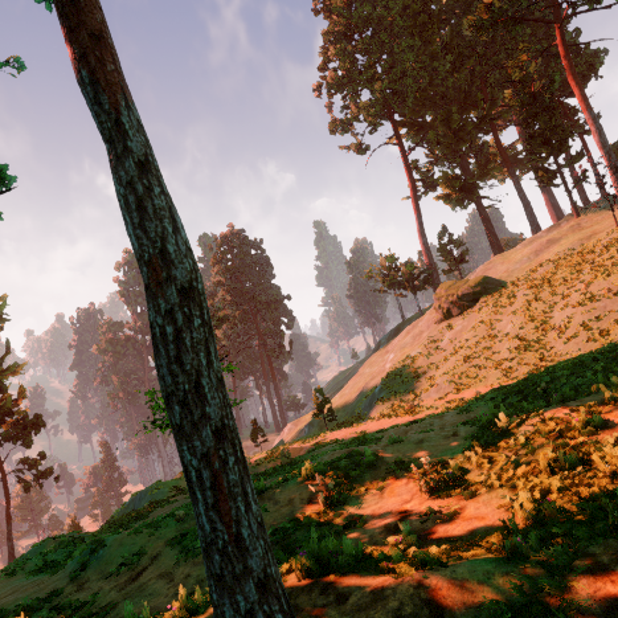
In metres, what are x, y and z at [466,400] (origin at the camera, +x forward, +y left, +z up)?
(21.07, -7.67, -4.45)

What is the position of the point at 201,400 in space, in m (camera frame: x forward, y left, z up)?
(4.11, 1.05, -0.89)

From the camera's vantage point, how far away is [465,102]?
176 feet

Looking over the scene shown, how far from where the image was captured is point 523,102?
145ft

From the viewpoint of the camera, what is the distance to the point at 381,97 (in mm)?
54652

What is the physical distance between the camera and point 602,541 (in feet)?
15.5

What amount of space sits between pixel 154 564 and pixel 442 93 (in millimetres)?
60956

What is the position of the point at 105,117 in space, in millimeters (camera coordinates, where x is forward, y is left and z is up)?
(4303, 2125, 1997)

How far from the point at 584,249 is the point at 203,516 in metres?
35.5

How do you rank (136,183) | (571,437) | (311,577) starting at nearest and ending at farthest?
(136,183)
(311,577)
(571,437)

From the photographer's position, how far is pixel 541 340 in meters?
23.8

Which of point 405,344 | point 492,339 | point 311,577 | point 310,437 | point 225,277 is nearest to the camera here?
point 311,577

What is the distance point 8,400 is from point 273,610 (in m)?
50.9

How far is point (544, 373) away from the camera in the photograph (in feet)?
50.0

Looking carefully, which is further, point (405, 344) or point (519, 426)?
point (405, 344)

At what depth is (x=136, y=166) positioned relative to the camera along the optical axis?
4299 millimetres

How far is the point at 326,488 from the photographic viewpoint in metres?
11.2

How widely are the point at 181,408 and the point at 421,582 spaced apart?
10.5ft

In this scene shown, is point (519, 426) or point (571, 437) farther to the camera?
point (519, 426)

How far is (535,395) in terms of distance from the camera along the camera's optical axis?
13744 mm

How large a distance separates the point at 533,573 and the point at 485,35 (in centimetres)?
4820

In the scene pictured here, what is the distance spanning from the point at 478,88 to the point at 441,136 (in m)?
9.26

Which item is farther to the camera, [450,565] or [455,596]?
[450,565]
